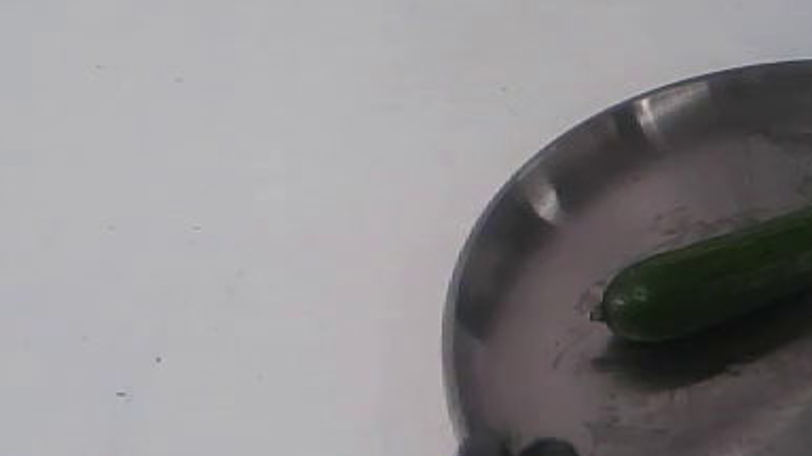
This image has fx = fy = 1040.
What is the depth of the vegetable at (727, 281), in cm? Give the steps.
True size ≈ 2.6 cm
Edge pixels: (712, 237), (740, 319)
Apparent size = √((740 − 712)² + (319 − 237)²) = 87 px
Distance = focal length × true size ÷ apparent size = 1040 × 2.6 ÷ 87 = 31.1 cm
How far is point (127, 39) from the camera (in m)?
0.484
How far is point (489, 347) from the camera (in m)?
0.316
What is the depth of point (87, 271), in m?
0.362
